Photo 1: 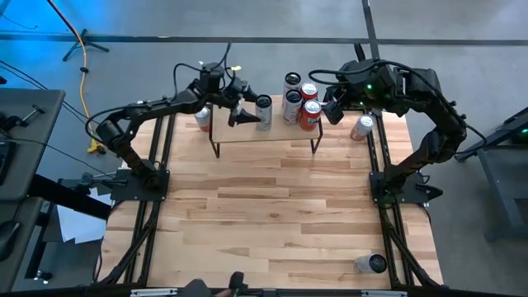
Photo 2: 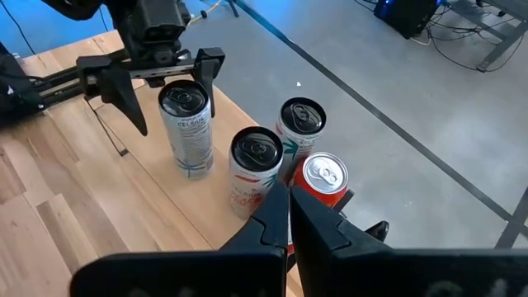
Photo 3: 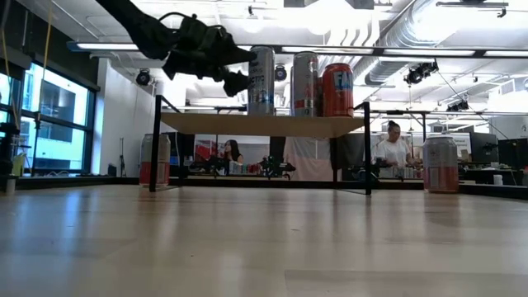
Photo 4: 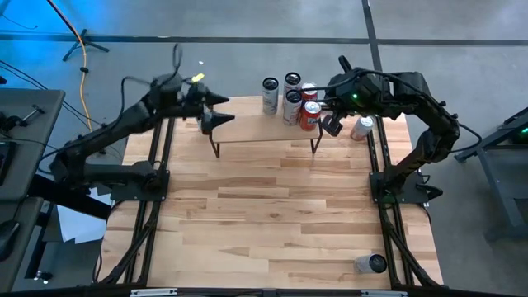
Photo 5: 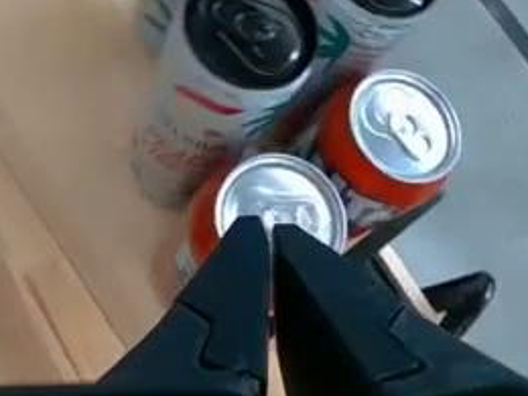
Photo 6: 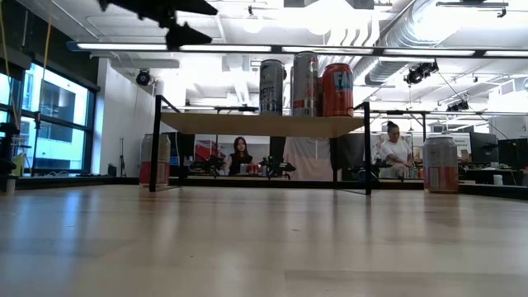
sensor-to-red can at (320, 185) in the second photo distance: 30 cm
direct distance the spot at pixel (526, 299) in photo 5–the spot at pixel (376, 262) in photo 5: 119 cm
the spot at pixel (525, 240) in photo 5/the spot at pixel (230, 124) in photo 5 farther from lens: the spot at pixel (525, 240) in photo 5
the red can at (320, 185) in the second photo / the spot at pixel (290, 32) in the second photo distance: 226 cm
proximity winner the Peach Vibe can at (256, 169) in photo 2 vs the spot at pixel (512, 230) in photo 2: the Peach Vibe can at (256, 169) in photo 2
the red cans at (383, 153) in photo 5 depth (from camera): 28 cm
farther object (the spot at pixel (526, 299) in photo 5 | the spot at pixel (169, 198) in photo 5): the spot at pixel (526, 299) in photo 5
